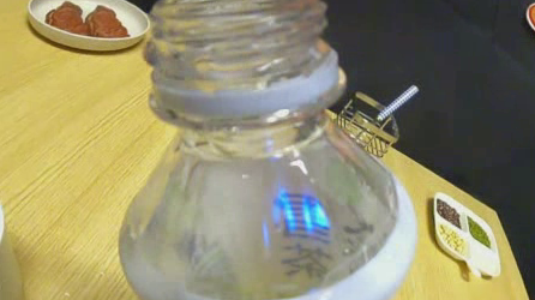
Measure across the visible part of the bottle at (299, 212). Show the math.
Physical size ≈ 5.9 cm
Opposite edges: (140, 191), (416, 228)
Size in the image = √((416 − 140)² + (228 − 191)²) = 278 px
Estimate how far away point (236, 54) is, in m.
0.06
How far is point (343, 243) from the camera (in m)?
0.07
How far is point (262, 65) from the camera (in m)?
0.06
